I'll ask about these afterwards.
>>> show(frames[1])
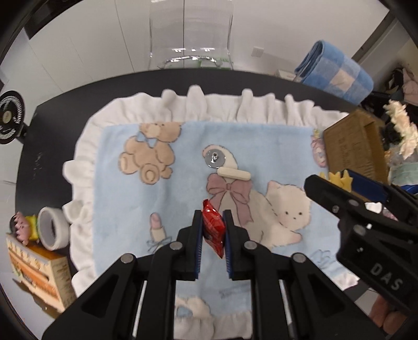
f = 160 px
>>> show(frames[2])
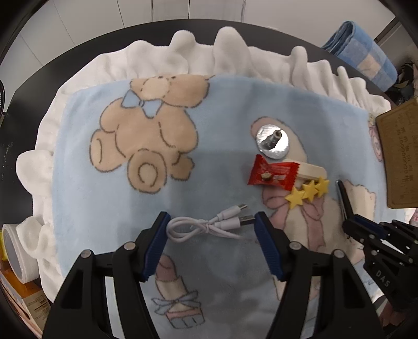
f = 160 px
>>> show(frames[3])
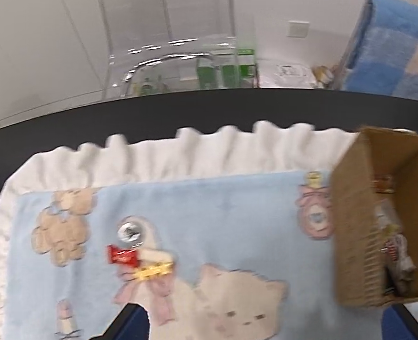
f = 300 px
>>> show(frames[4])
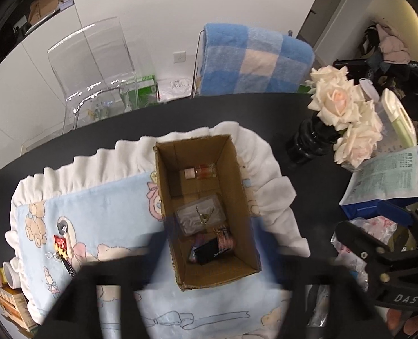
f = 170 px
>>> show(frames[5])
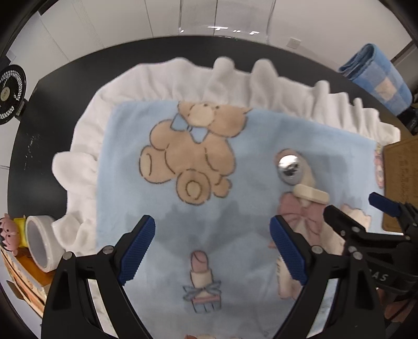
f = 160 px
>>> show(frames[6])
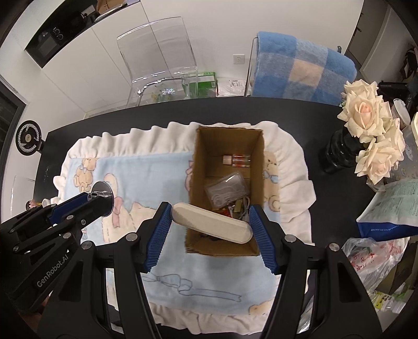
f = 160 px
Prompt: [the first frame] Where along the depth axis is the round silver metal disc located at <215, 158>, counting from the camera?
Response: 30.3 cm

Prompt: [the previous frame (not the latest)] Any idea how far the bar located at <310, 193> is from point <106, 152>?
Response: 27.2 cm

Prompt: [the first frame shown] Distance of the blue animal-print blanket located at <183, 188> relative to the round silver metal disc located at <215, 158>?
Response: 8.2 cm

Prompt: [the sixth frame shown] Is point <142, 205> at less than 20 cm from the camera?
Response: no

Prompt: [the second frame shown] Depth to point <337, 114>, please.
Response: 17.8 cm

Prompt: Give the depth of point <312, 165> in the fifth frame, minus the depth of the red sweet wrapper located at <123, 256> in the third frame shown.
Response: -19.8 cm

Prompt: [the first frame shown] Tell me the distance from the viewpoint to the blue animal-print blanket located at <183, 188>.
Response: 28.4 cm

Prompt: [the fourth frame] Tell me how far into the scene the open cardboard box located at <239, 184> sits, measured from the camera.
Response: 23.5 cm

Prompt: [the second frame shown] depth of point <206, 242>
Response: 12.9 cm

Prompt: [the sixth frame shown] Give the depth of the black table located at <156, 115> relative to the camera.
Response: 46.5 cm

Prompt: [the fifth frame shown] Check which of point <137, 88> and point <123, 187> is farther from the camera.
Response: point <137, 88>

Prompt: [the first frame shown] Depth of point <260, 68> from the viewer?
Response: 113.7 cm

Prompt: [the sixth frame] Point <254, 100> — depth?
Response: 43.9 cm

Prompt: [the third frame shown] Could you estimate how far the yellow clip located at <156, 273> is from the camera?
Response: 38.1 cm

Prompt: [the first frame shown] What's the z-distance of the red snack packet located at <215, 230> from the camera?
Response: 9.8 cm

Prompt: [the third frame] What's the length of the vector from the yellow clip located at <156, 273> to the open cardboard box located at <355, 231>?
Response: 26.4 cm

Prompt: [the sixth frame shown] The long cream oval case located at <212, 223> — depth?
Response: 13.0 cm

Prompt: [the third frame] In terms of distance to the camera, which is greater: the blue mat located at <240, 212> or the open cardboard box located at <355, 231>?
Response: the blue mat

